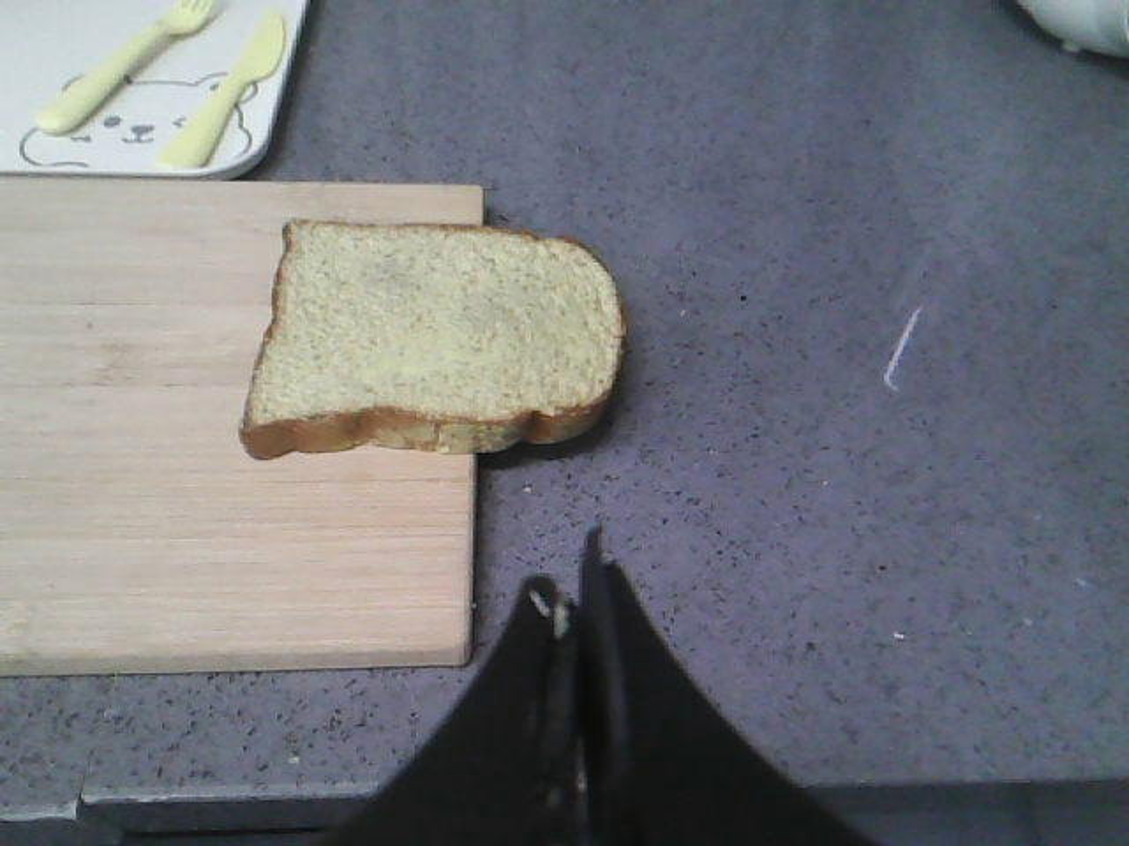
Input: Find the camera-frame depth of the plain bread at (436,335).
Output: 13.4 in
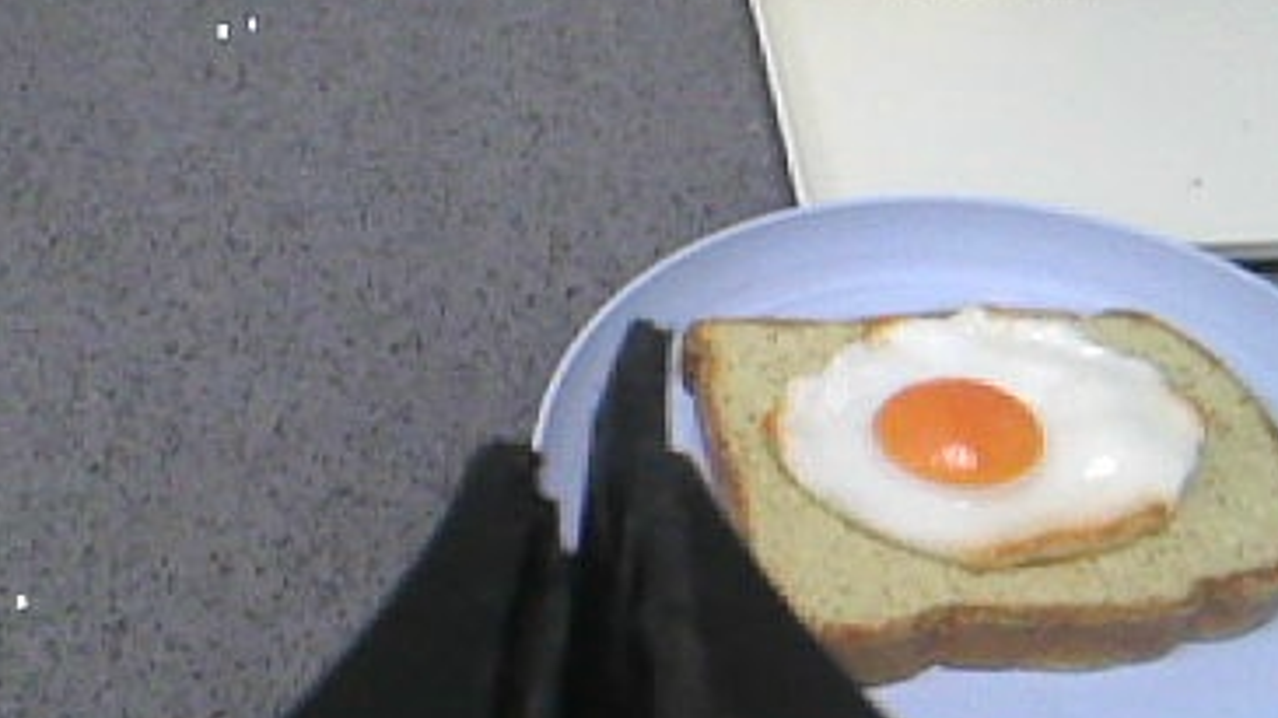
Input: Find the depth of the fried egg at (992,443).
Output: 16.5 in
